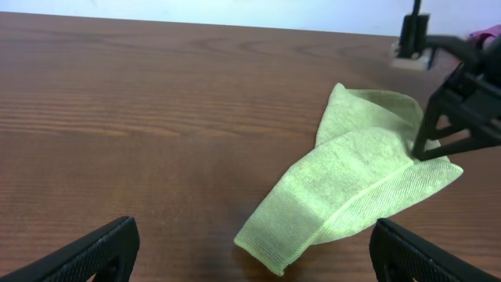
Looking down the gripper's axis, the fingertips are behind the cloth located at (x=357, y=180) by 17.0 cm.
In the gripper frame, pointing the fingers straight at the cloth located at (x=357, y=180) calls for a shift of 12.0 cm to the right and 9.6 cm down.
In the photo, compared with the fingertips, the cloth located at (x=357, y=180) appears higher.
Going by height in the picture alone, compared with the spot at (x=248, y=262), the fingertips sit higher.
